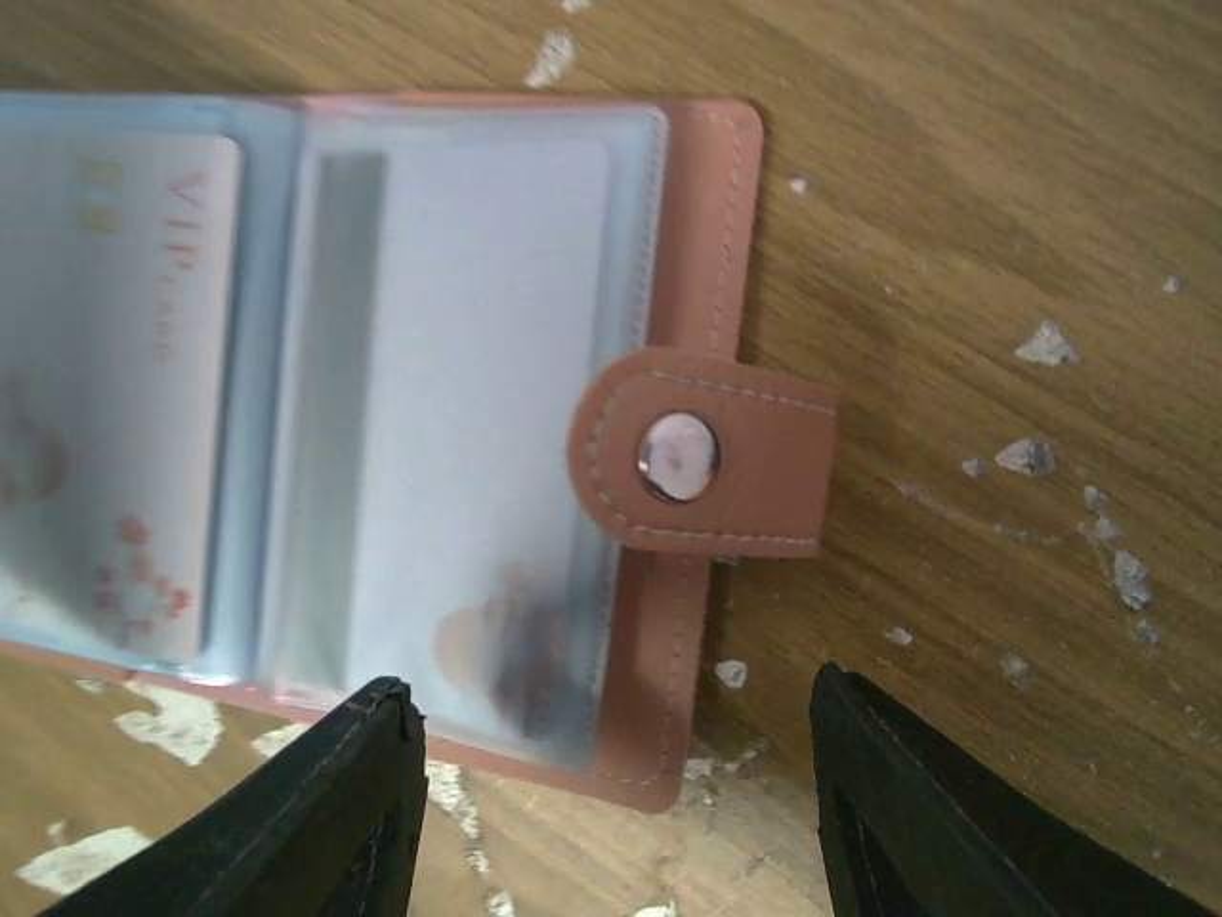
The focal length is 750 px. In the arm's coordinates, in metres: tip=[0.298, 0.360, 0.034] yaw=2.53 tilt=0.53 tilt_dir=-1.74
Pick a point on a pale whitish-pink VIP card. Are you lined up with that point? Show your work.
Pale whitish-pink VIP card: pixel (117, 220)
Spot straight below the gripper: (638, 692)
Offset right in the image ≈ -0.084 m
Offset up in the image ≈ 0.074 m
Image right, in the arm's axes = (cos(yaw), sin(yaw)) = (cos(2.53), sin(2.53)) = (-0.819, 0.574)
Image up, in the arm's axes = (-sin(yaw), cos(yaw)) = (-0.574, -0.819)
Move = offset right * image right + offset up * image up = -0.084 * (-0.819, 0.574) + 0.074 * (-0.574, -0.819) = (0.026, -0.109) m
New position = tip + move = (0.298, 0.360) + (0.026, -0.109) = (0.324, 0.251) m
Distance to move = sqrt(0.026^2 + (-0.109)^2) = 0.112 m
Lined up (within 0.02 m)? 0.112 >= 0.02, so no
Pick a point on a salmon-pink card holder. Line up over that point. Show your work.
Salmon-pink card holder: pixel (461, 402)
Spot straight below the gripper: (638, 692)
Offset right in the image ≈ -0.025 m
Offset up in the image ≈ 0.042 m
Image right, in the arm's axes = (cos(yaw), sin(yaw)) = (cos(2.53), sin(2.53)) = (-0.819, 0.574)
Image up, in the arm's axes = (-sin(yaw), cos(yaw)) = (-0.574, -0.819)
Move = offset right * image right + offset up * image up = -0.025 * (-0.819, 0.574) + 0.042 * (-0.574, -0.819) = (-0.004, -0.049) m
New position = tip + move = (0.298, 0.360) + (-0.004, -0.049) = (0.294, 0.311) m
Distance to move = sqrt((-0.004)^2 + (-0.049)^2) = 0.049 m
Already lined up (within 0.02 m)? 0.049 >= 0.02, so no
